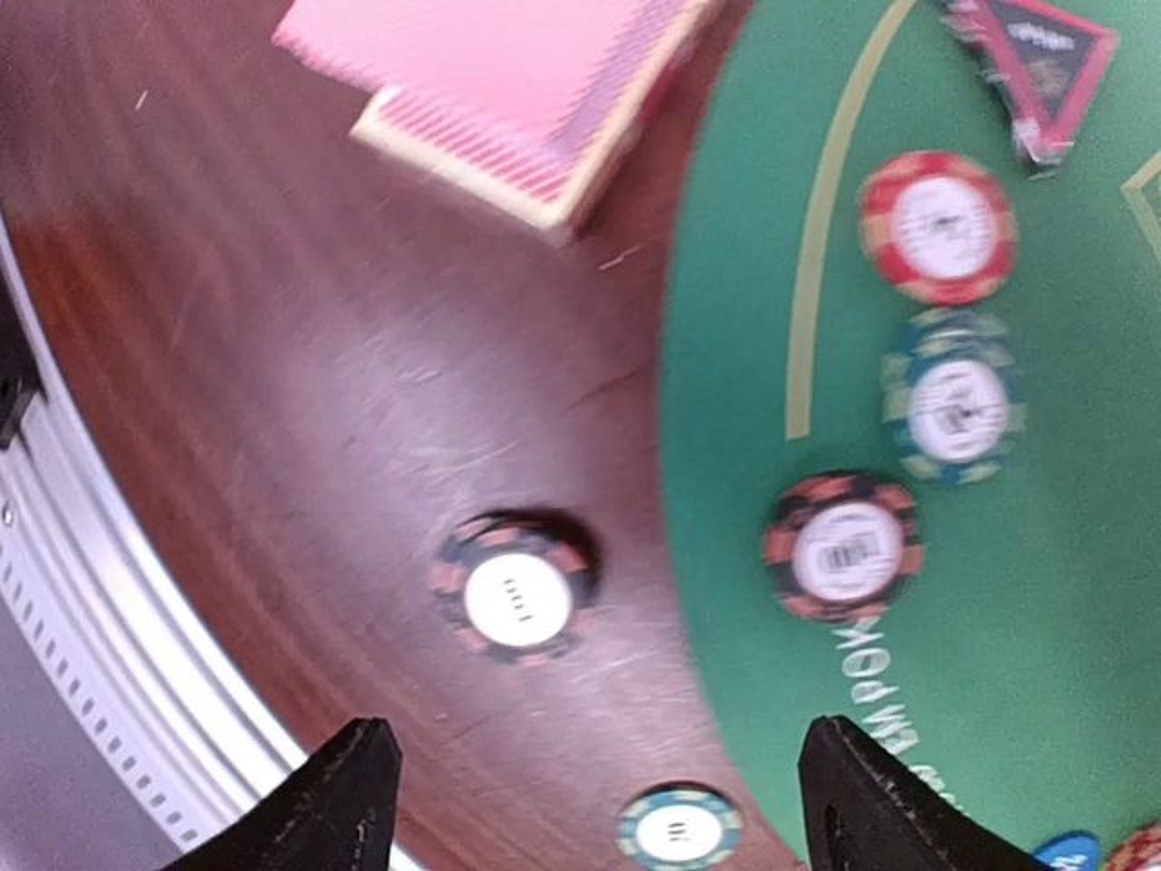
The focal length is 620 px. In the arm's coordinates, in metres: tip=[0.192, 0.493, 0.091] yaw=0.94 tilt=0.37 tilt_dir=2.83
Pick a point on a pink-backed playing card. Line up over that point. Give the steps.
Pink-backed playing card: pixel (517, 62)
Where the gripper would land: (631, 609)
Offset right in the picture ≈ -0.020 m
Offset up in the picture ≈ 0.134 m
Picture right, in the arm's axes = (cos(yaw), sin(yaw)) = (cos(0.94), sin(0.94)) = (0.590, 0.808)
Picture up, in the arm's axes = (-sin(yaw), cos(yaw)) = (-0.808, 0.590)
Move = offset right · picture right + offset up · picture up = -0.020 · (0.590, 0.808) + 0.134 · (-0.808, 0.590) = (-0.120, 0.063) m
Goal = tip + move = (0.192, 0.493) + (-0.120, 0.063) = (0.072, 0.556) m
Length of the move = √((-0.120)² + 0.063²) = 0.136 m
Lined up already (within 0.02 m)? 0.136 ≥ 0.02, so no
